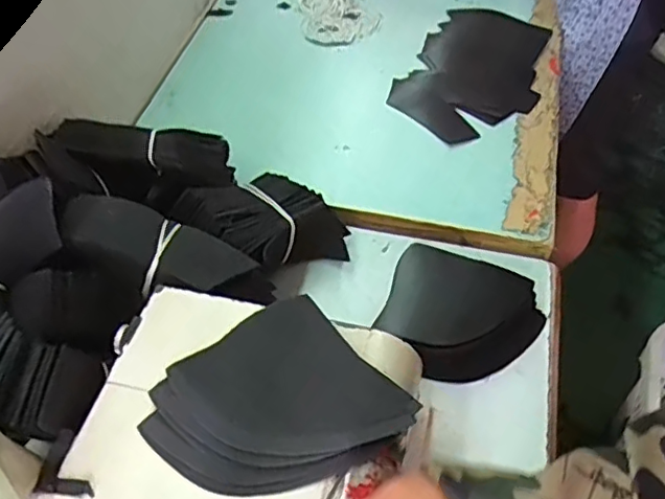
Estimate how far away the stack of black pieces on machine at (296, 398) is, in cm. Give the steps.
Edges: (175, 469), (358, 353)
Actual span ~ 15.0 cm
Apparent span = sqrt((358 - 175)**2 + (469 - 353)**2) = 217 px
Focal length ~ 620 px
Depth = focal length * actual span / apparent span = 620 * 15.0 / 217 = 42.9 cm
